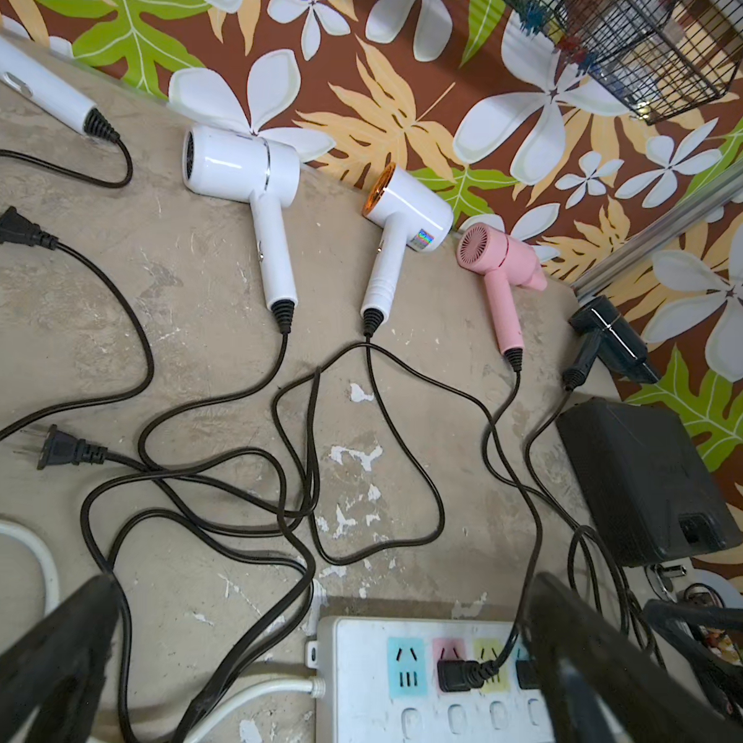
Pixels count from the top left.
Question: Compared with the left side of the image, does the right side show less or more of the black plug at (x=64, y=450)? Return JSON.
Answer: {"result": "less"}

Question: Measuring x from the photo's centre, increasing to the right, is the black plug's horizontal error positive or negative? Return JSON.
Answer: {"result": "negative"}

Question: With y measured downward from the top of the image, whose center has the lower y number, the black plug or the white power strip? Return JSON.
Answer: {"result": "the black plug"}

